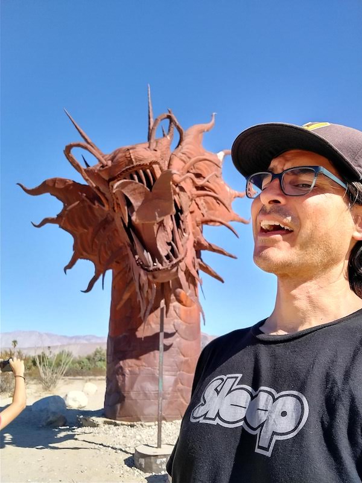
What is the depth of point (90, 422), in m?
6.426
